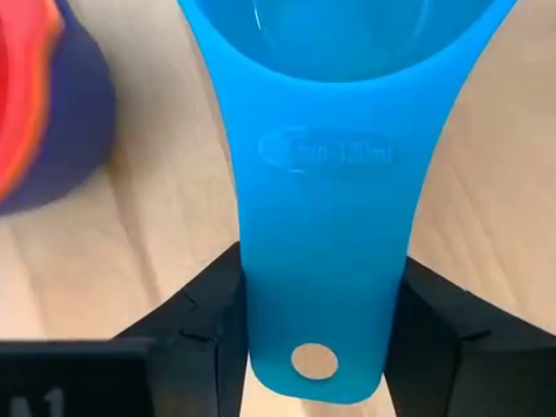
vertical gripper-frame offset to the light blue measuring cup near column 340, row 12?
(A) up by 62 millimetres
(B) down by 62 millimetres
A
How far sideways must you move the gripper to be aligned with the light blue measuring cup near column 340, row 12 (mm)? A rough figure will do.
right by 4 millimetres
